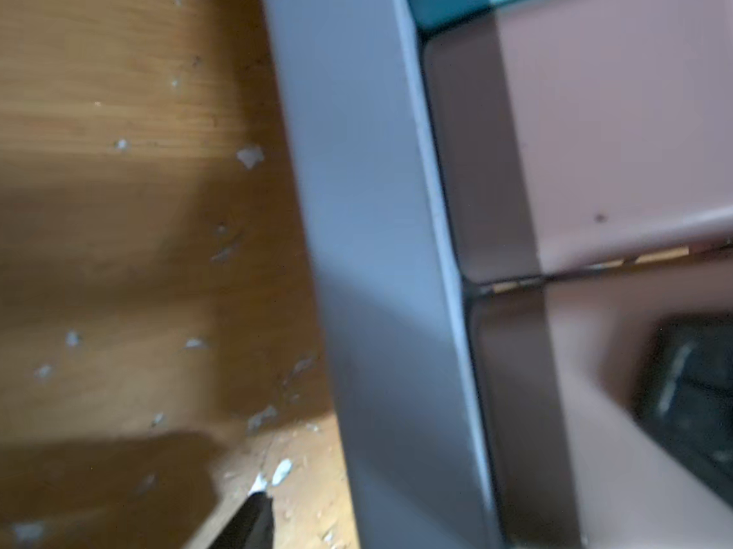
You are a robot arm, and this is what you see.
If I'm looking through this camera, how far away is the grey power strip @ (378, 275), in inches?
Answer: From the viewpoint of this photo, the grey power strip @ (378, 275) is 2.9 inches away.
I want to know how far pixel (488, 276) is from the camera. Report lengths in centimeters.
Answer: Pixel (488, 276) sits 7.4 centimeters from the camera.
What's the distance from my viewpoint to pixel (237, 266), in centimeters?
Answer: From where the picture was taken, pixel (237, 266) is about 11.0 centimeters away.
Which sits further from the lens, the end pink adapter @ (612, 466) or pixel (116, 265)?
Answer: Of pixel (116, 265) and the end pink adapter @ (612, 466), the one farther from the camera is pixel (116, 265).
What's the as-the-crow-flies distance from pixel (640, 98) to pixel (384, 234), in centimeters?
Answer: From pixel (640, 98) to pixel (384, 234) it is 4.5 centimeters.
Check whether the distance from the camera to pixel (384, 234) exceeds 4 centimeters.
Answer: yes
